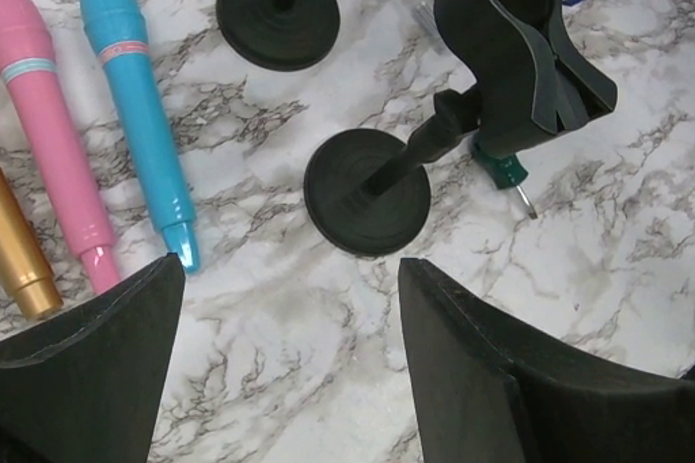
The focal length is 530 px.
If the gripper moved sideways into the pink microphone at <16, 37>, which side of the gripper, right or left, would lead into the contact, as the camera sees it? left
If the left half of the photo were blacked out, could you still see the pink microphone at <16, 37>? no
